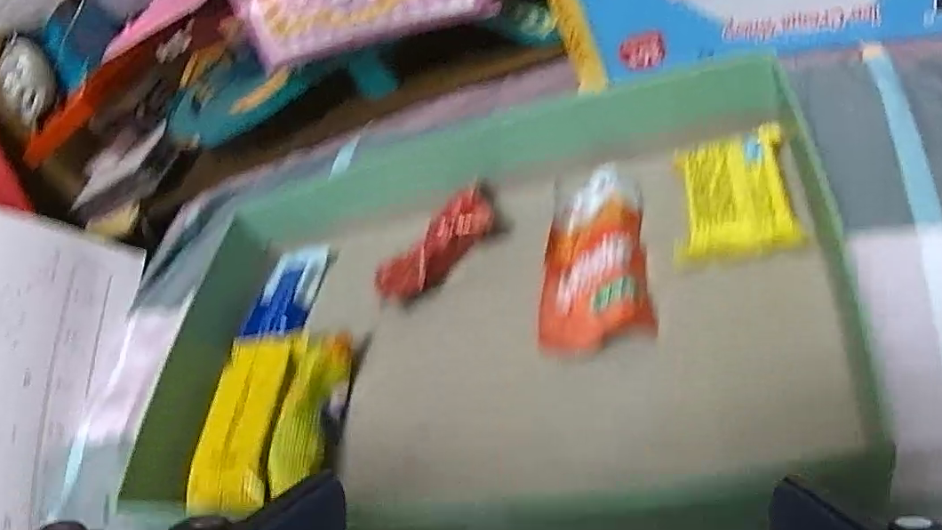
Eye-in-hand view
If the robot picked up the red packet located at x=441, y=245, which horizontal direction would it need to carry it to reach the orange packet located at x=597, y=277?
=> right
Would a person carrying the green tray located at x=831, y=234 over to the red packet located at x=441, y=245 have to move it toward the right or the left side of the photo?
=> left
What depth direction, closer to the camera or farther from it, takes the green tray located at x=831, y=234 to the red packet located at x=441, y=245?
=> farther
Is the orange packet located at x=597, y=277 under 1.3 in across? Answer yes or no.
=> no
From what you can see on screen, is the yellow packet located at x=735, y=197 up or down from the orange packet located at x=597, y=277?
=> up
